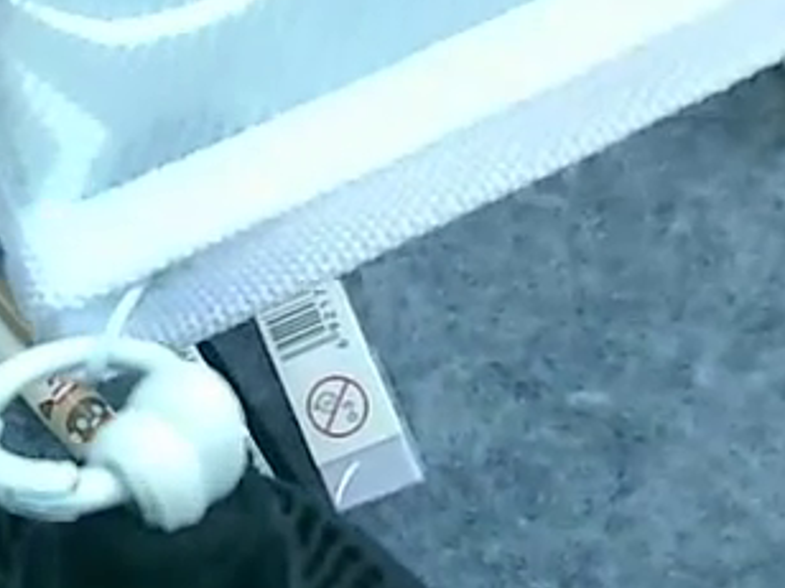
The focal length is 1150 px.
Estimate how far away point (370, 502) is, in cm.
20.2
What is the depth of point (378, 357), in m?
0.202
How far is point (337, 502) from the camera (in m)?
0.189
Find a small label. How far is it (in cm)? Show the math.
Location: (360, 444)
Opposite edges: (296, 417), (380, 379)
Span in the image = √((380 − 296)² + (417 − 379)²) = 92 px
Real span ≈ 1.5 cm
Distance = focal length × real span ÷ span in the image = 1150 × 1.5 ÷ 92 = 18.8 cm
